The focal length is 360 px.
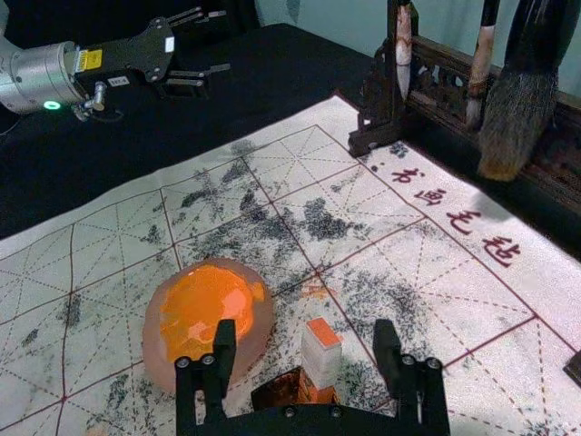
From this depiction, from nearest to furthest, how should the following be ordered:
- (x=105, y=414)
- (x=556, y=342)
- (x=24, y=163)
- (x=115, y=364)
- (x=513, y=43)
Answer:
1. (x=513, y=43)
2. (x=556, y=342)
3. (x=105, y=414)
4. (x=115, y=364)
5. (x=24, y=163)

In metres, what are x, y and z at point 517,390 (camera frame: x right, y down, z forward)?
(0.121, 0.090, 0.186)

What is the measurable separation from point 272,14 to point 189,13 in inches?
20.54

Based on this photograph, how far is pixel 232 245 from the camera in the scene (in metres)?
0.312

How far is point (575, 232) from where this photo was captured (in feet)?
0.803

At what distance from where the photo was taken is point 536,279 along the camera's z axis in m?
0.227

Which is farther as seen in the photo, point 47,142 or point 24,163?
point 47,142

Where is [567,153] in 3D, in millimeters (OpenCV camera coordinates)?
(155, -36, 197)

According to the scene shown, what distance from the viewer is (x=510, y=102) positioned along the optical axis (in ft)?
0.601

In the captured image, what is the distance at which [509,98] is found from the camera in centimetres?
18.3

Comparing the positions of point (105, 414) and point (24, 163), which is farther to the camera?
point (24, 163)

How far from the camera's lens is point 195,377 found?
0.136 metres

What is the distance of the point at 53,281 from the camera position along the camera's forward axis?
1.076 feet

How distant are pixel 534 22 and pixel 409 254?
6.12 inches

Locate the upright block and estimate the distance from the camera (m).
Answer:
(322, 357), 0.151 m

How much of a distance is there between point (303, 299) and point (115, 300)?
0.159 metres

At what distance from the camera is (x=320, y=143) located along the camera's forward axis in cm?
39.8

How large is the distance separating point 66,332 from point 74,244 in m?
0.107
